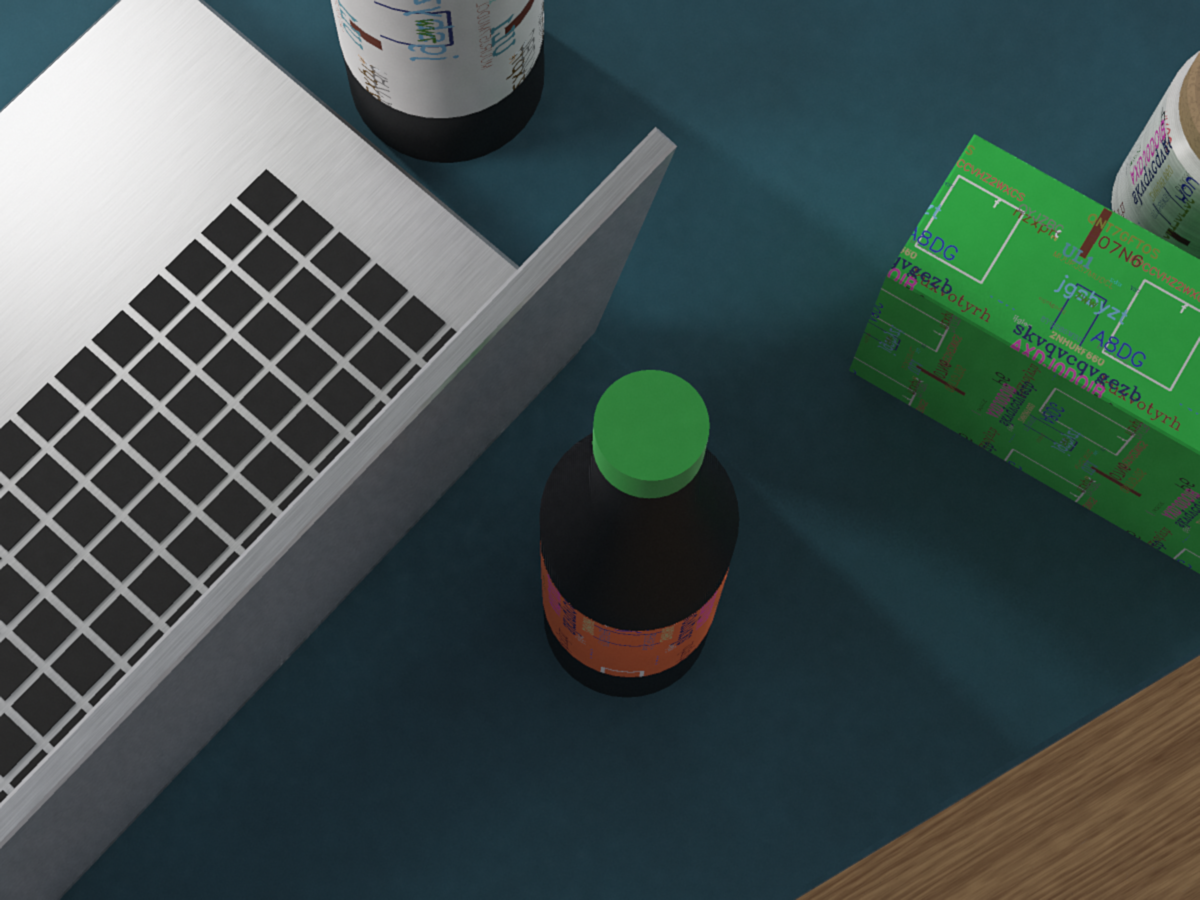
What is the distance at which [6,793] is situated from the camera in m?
0.743

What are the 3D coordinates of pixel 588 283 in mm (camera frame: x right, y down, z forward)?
(-4, -52, 670)

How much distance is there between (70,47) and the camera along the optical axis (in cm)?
82.6

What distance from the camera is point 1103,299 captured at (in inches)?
27.95

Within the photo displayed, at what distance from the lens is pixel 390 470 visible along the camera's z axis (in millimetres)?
615

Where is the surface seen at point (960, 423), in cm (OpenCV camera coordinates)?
(13.2, -1.0, 78.8)

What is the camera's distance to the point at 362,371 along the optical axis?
0.789m

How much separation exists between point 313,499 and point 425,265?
249 mm

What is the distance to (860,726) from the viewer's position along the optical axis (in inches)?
30.21

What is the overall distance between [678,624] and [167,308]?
0.250 metres

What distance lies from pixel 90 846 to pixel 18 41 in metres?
0.325

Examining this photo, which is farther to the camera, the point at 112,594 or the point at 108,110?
the point at 108,110

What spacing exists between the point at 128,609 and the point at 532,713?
0.485ft

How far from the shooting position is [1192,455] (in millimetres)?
699

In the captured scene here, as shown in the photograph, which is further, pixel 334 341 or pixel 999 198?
pixel 334 341

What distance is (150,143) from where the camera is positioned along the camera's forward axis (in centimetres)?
81.5

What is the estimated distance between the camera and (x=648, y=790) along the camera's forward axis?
0.760 m

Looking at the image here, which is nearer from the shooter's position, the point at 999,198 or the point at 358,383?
the point at 999,198

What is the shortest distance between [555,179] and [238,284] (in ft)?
0.418

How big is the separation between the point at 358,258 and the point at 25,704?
201 mm

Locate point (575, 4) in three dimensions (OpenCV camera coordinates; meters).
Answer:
(-0.010, -0.175, 0.848)
